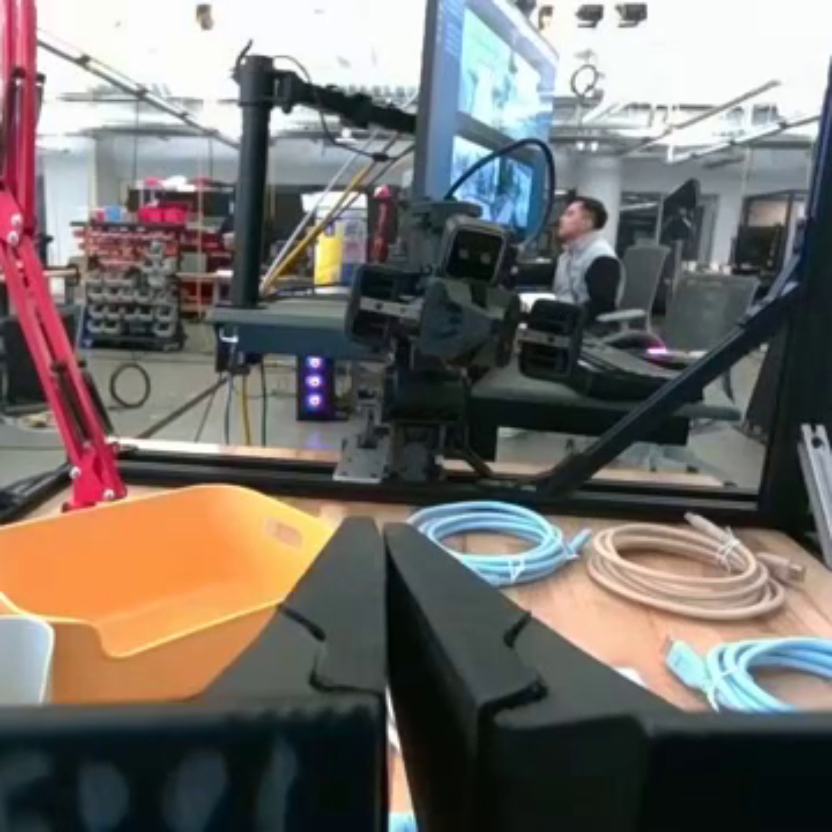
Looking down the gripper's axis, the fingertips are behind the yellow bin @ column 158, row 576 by 36.2cm.
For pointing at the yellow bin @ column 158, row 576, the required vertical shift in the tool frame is down.
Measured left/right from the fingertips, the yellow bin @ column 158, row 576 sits 12.7cm to the left.
